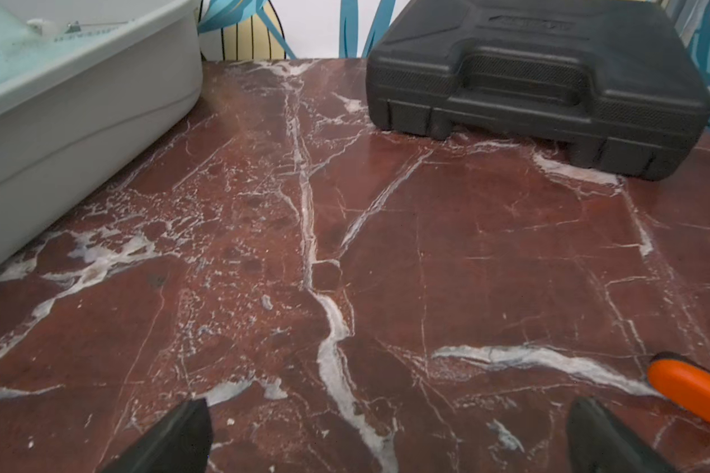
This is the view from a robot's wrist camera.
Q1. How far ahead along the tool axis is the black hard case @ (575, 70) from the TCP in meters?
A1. 0.220

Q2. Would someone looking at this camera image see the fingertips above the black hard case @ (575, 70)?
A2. no

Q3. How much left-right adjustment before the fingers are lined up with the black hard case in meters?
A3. right 0.133

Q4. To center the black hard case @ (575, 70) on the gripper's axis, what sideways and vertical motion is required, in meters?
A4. right 0.133, up 0.047

